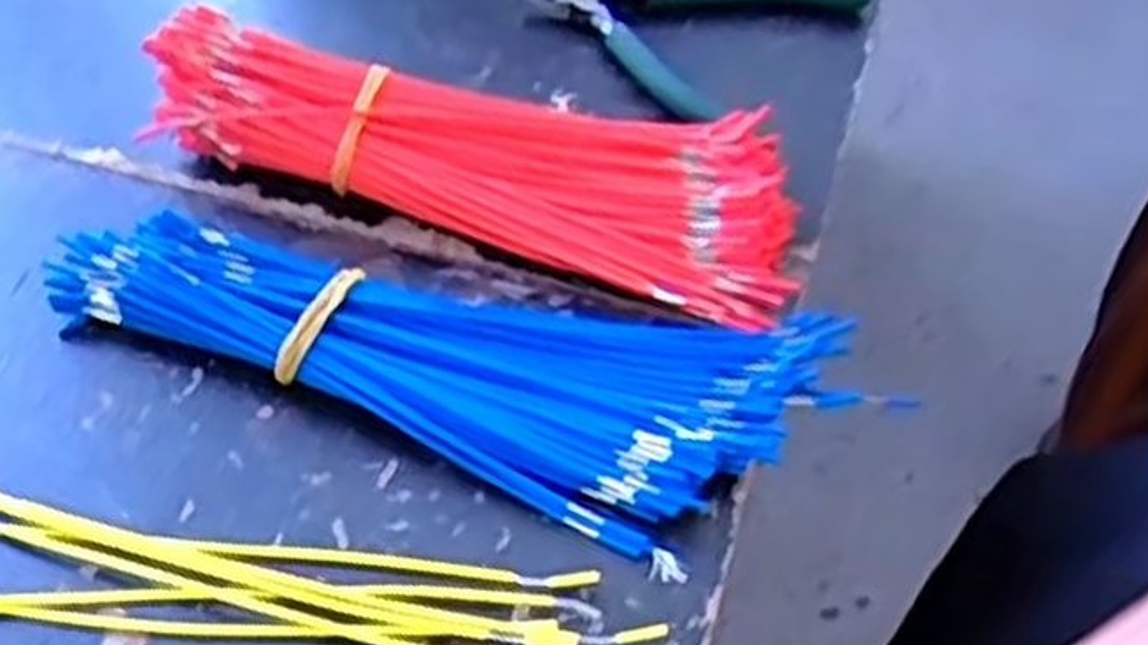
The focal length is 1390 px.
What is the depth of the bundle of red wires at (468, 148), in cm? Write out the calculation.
Endpoints: (155, 108), (794, 230)
Real size ≈ 24.9 cm
Apparent size = sqrt((794 - 155)^2 + (230 - 108)^2) = 651 px
Distance from the camera = focal length * real size / apparent size = 1390 * 24.9 / 651 = 53.2 cm
